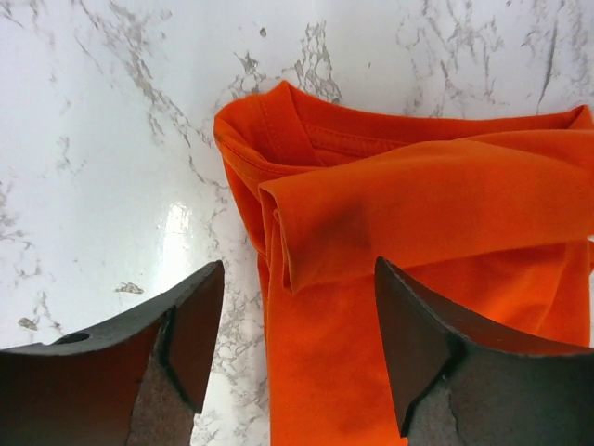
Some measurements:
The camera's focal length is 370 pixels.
Operator: camera to point [580, 338] distance pls
Robot: 21.7 cm
Operator: 40 cm: is point [342, 332] farther than that from the camera? (yes/no)
Robot: No
Operator: Let me know the depth of point [296, 410].
Robot: 19.3 cm
Operator: How far apart are point [369, 258] and point [580, 338] in real space, point to point?
Robot: 15.3 cm
Operator: For my depth test, please say which of point [164, 313] and point [479, 164] is the farther object.
Robot: Point [479, 164]
Operator: Ranking point [369, 258] and point [51, 72] by distance from the camera, which comes out farther?
Robot: Point [51, 72]
Operator: How far apart are point [164, 313] and point [296, 410] in real space, point to point?
Robot: 13.2 cm
